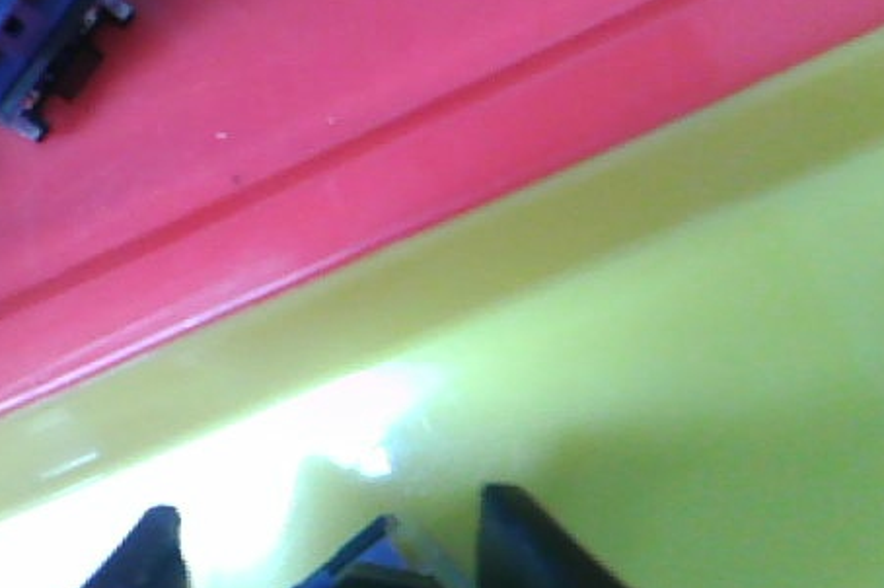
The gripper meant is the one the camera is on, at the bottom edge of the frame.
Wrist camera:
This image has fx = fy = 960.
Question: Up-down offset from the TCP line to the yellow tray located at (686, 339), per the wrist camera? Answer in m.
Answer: up 0.012 m

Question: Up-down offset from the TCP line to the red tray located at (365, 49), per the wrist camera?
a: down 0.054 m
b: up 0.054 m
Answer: b

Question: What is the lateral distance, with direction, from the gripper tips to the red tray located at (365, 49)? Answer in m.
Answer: right 0.004 m

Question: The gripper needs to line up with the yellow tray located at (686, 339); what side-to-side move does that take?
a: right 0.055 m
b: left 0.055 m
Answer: a

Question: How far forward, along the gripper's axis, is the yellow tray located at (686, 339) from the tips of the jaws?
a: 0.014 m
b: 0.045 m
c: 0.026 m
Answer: b

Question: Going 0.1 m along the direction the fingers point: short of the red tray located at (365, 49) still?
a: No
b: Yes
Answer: a

